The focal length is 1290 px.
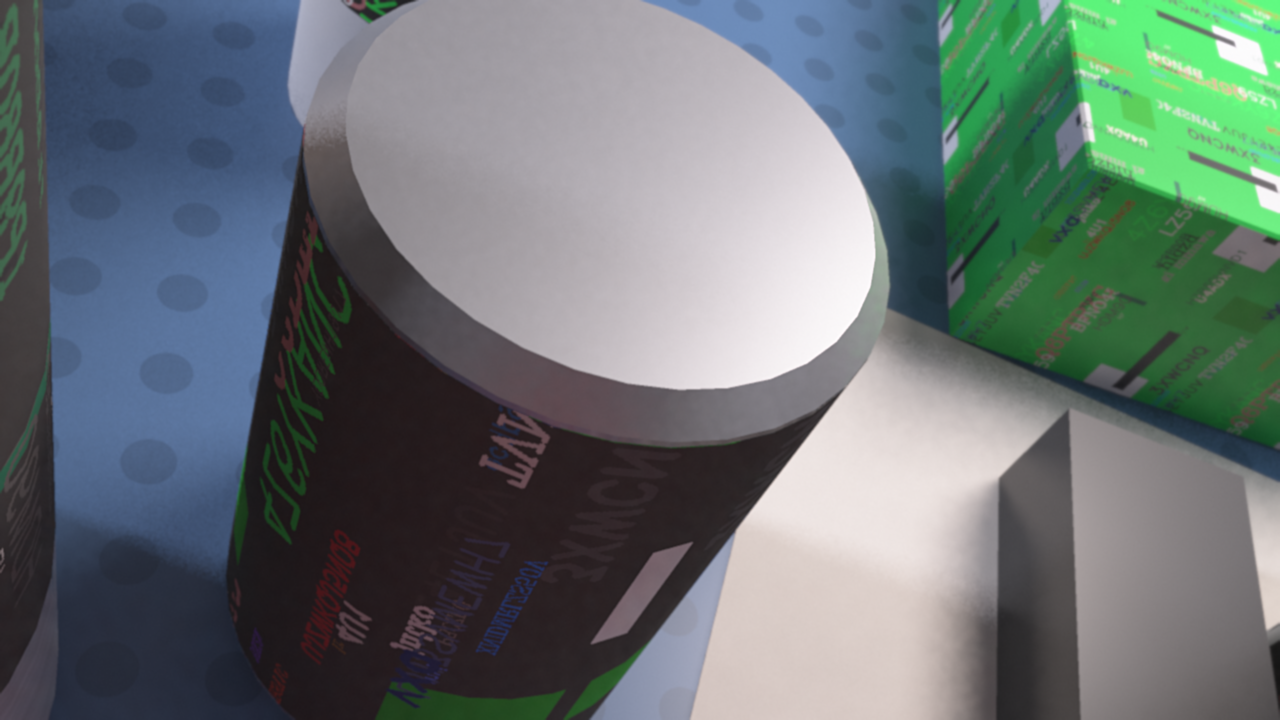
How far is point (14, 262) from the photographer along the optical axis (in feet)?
0.37

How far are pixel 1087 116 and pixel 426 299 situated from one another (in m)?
0.20

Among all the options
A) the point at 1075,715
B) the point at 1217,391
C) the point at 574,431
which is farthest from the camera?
the point at 1217,391

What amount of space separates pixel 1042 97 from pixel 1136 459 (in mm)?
93

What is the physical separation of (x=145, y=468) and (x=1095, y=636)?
177 millimetres

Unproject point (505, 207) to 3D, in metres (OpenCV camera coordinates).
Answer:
(-0.015, -0.017, 0.143)

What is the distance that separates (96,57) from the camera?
0.29 metres

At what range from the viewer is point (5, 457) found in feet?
0.43

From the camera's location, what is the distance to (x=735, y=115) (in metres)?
0.17

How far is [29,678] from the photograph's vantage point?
6.88 inches

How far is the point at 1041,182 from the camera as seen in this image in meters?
0.30

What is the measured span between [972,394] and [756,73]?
0.526ft

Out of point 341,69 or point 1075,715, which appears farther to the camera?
point 1075,715

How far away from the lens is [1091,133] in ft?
0.94

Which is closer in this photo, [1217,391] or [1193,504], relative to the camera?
[1193,504]

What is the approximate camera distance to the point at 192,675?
0.21 metres

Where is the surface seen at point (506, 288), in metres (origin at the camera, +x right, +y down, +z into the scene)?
(-0.014, -0.008, 0.136)

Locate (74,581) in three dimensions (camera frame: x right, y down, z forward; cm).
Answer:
(-9.4, 3.7, 21.5)

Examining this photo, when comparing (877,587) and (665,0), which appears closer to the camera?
(877,587)

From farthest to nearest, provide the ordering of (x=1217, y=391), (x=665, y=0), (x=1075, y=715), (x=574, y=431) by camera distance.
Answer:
(x=665, y=0) → (x=1217, y=391) → (x=1075, y=715) → (x=574, y=431)

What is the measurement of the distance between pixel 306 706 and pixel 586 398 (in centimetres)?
9.7

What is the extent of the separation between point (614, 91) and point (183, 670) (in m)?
0.12

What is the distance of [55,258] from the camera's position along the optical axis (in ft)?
0.82
